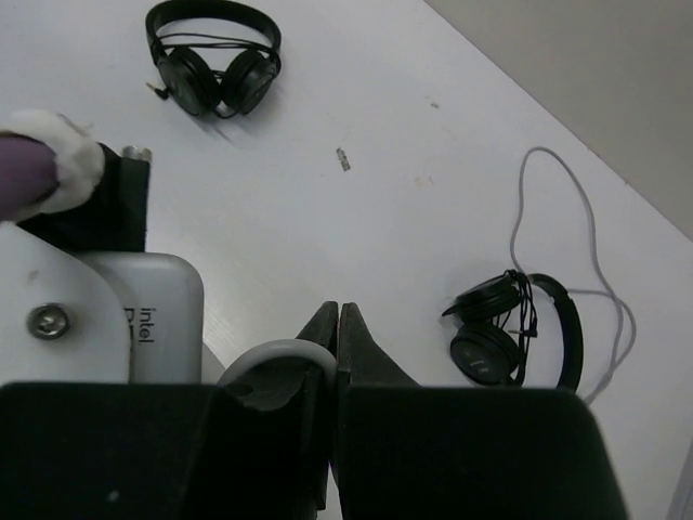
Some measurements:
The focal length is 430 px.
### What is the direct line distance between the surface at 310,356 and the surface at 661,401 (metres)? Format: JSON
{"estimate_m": 0.609}

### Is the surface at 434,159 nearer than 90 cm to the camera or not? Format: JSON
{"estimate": true}

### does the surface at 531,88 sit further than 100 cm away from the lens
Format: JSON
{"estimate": false}

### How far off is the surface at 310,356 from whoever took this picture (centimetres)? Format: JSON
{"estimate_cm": 9.3}

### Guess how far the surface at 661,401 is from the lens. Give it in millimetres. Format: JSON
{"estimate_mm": 529}

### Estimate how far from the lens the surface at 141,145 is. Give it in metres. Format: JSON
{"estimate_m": 0.450}

